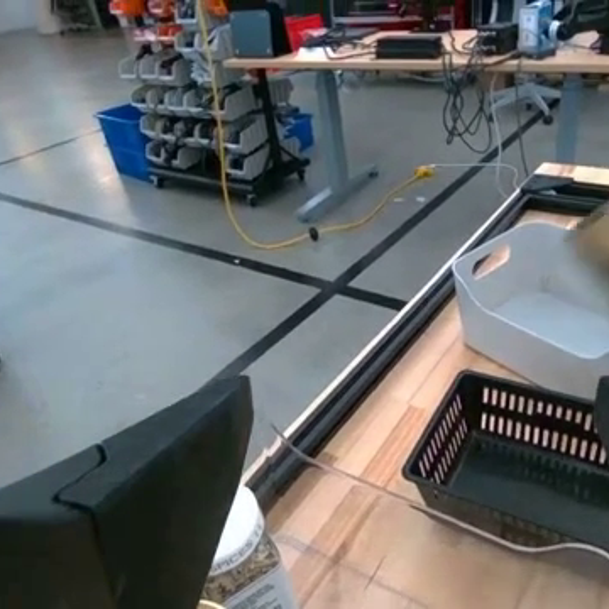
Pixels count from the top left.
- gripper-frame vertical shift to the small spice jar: down by 6 in
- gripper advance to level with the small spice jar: 4 in
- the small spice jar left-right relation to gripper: left
